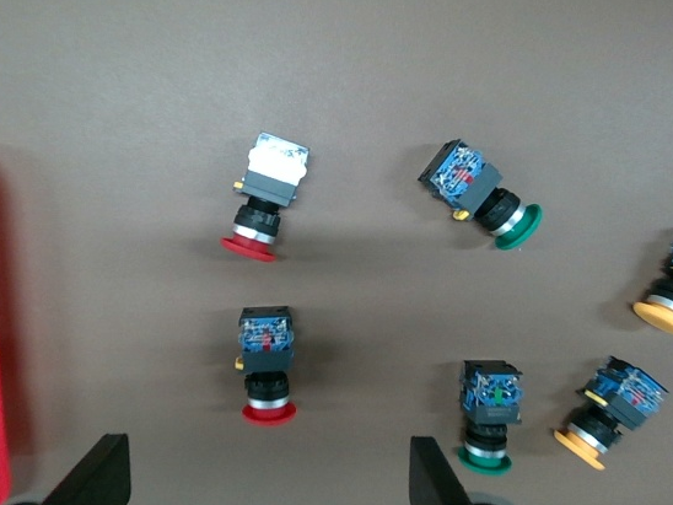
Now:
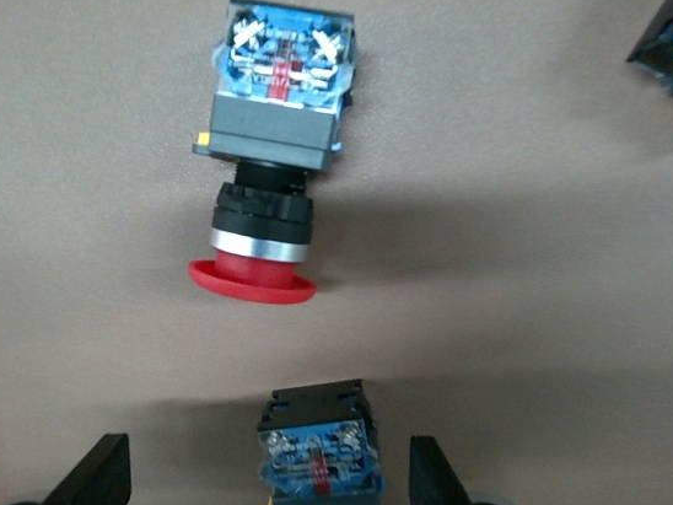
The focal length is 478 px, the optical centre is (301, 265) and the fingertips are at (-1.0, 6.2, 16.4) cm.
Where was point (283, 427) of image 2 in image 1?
[252, 317]
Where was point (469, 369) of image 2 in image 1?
[336, 306]
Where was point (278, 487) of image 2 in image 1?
[246, 346]
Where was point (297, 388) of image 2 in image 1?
[256, 307]
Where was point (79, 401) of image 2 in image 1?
[140, 306]
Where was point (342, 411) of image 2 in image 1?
[279, 313]
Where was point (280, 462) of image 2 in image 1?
[249, 334]
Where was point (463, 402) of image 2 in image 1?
[332, 322]
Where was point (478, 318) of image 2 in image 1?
[342, 283]
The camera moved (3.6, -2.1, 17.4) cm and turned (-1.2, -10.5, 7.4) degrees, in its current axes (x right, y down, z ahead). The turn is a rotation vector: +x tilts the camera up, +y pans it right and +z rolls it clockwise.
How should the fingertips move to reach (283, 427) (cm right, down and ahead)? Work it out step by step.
Same point in image 1: (252, 317)
Lens distortion: small
Corrected for the turn = (252, 317) rotated by (1.2, 10.5, -7.4) degrees = (346, 307)
Disparity in y = 307 - 427 = -120 px
Pixels from centre = 307 - 265 = 42 px
Depth = (focal length × move down - pixels from centre × move ahead) / disparity = (478 × (-2.1) - 42 × 17.4) / (-120) = (-1003.8 - 730.8) / (-120) = -1734.6 / (-120) = 14.5 cm
Right of the camera = (x - centre x) × depth / focal length = (283 - 301) × 14.5 / 478 = -0.5 cm
Down from the camera = (y - centre y) × depth / focal length = (427 - 265) × 14.5 / 478 = 4.9 cm
Offset = (right, down, depth) - fingertips = (-0.5, 4.9, 14.5) - (-1.0, 6.2, 16.4) = (0.5, -1.3, -1.9) cm
If I closed now, would that point be between the fingertips? maybe
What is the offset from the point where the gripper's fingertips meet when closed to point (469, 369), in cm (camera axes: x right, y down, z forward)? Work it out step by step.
Same point in image 1: (336, 306)
Lens distortion: small
Corrected for the turn = (336, 306) rotated by (1.2, 10.5, -7.4) degrees = (430, 286)
Disparity in y = 286 - 369 = -83 px
Pixels from centre = 286 - 265 = 21 px
Depth = (focal length × move down - pixels from centre × move ahead) / disparity = (478 × (-2.1) - 21 × 17.4) / (-83) = (-1003.8 - 365.4) / (-83) = -1369.2 / (-83) = 16.5 cm
Right of the camera = (x - centre x) × depth / focal length = (469 - 301) × 16.5 / 478 = 5.8 cm
Down from the camera = (y - centre y) × depth / focal length = (369 - 265) × 16.5 / 478 = 3.6 cm
Offset = (right, down, depth) - fingertips = (5.8, 3.6, 16.5) - (-1.0, 6.2, 16.4) = (6.8, -2.6, 0.1) cm
If I closed now, would that point be between the fingertips? no
